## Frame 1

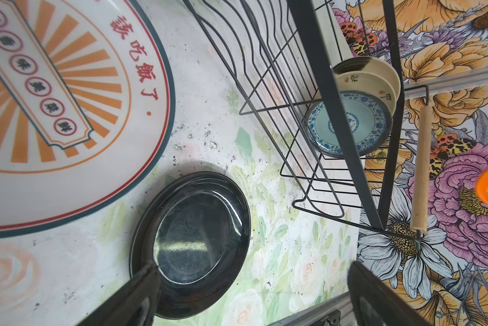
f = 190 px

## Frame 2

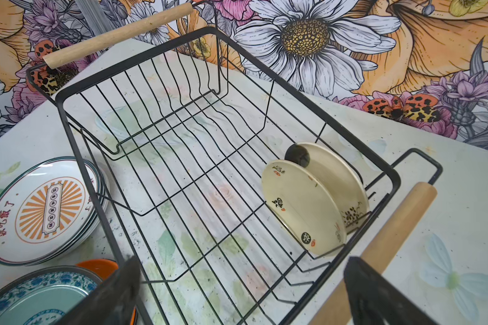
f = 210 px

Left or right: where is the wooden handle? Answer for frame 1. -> right
